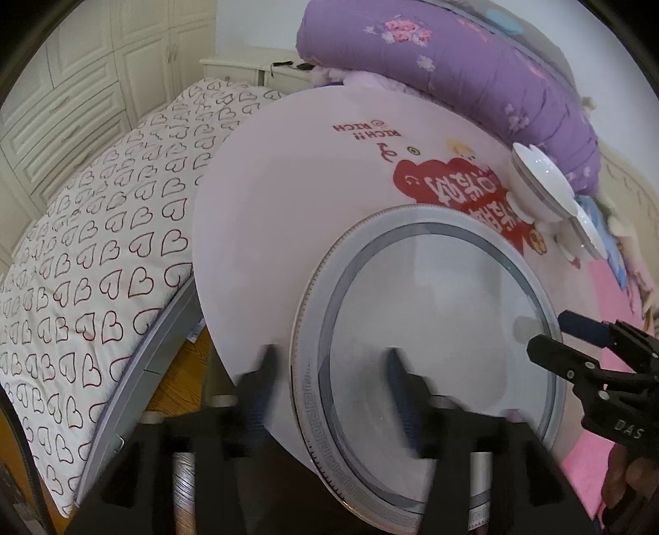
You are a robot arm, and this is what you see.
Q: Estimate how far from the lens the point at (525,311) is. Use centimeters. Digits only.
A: 18.2
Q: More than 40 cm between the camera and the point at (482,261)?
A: no
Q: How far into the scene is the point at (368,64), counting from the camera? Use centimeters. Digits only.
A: 56.8
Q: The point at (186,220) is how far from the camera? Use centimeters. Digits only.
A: 70.6
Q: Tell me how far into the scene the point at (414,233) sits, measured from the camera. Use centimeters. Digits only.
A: 17.2
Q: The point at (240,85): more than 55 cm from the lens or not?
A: yes
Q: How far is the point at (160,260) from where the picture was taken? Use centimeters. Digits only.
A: 64.2
